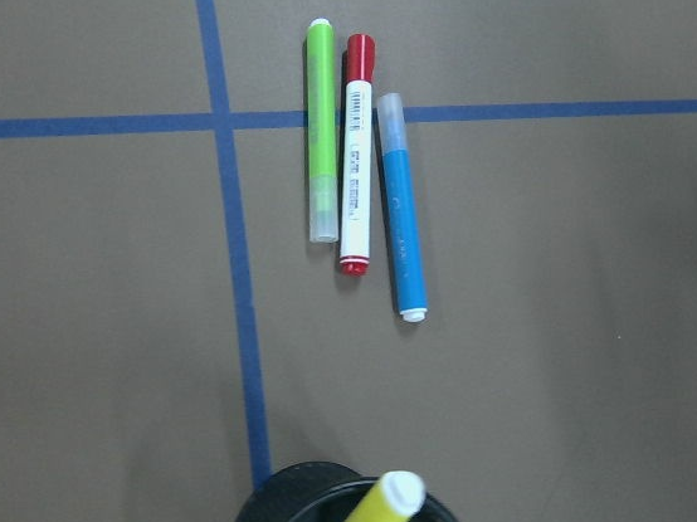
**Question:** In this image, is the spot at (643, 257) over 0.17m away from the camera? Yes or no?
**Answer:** Yes.

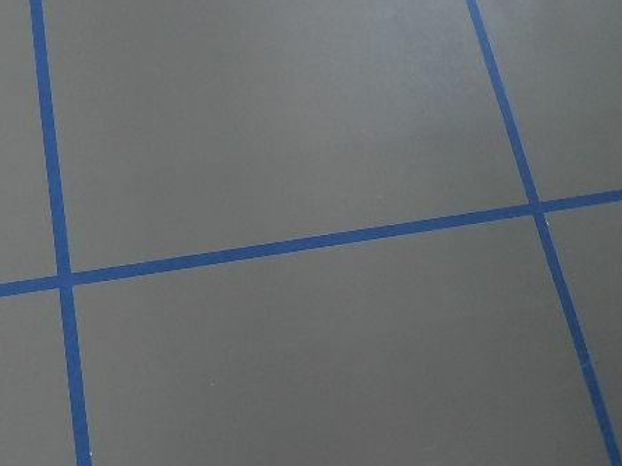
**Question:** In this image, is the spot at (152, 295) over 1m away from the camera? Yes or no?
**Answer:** No.

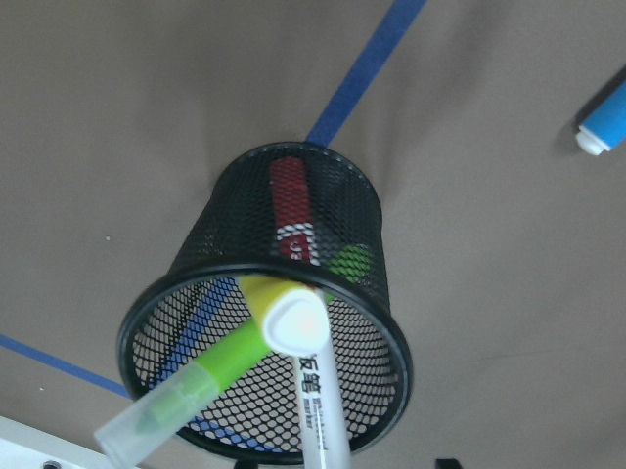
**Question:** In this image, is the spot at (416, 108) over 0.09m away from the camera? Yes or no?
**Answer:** Yes.

